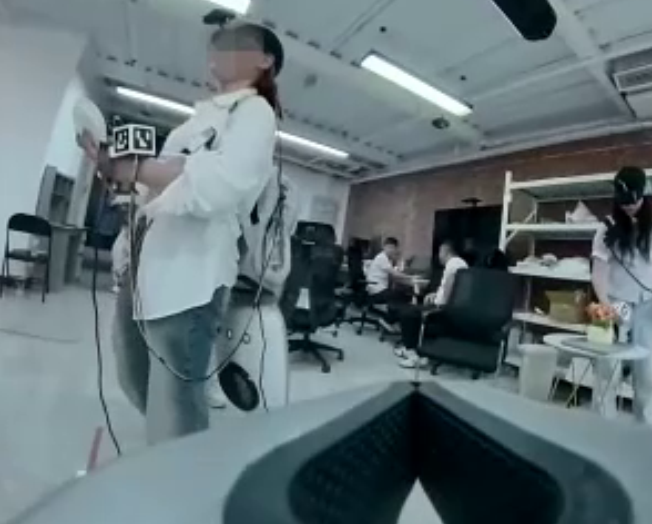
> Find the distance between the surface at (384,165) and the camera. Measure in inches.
About 223.7 in.
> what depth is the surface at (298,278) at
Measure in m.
It's about 2.605 m away.
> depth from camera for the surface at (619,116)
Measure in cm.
It's 241.1 cm away.
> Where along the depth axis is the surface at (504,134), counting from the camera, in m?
It's about 3.872 m away.
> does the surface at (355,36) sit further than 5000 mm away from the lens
Nope
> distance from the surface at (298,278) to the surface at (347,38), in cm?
Roughly 223.0 cm in a straight line.
